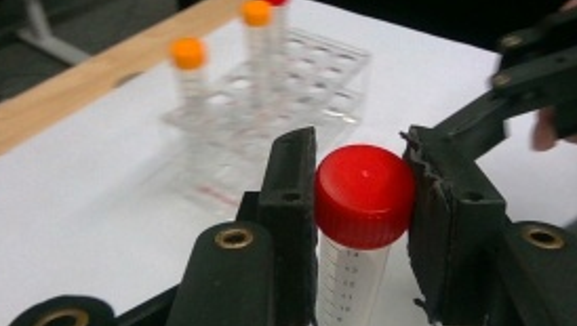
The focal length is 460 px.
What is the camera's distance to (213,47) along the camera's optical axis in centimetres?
51.5

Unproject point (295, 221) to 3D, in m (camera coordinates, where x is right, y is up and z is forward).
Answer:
(0.001, -0.010, 0.077)

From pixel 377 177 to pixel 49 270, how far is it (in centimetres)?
27.7

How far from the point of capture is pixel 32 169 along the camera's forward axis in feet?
1.220

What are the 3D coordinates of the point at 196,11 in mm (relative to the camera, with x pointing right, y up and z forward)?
(-124, 207, 628)

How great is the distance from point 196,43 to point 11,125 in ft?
0.883

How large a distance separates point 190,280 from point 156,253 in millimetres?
264

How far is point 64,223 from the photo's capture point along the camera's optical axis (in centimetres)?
33.1

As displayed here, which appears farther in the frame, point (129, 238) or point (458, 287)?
point (129, 238)

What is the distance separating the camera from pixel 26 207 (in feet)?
1.125

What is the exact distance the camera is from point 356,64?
356 millimetres

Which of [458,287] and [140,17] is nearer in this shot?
[458,287]

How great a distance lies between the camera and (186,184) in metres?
0.358

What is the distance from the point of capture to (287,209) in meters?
0.076

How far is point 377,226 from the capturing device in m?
0.089

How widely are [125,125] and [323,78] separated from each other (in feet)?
0.610

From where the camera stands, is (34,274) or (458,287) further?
(34,274)

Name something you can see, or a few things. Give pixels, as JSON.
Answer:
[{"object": "clear graduated tube", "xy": [348, 303]}]
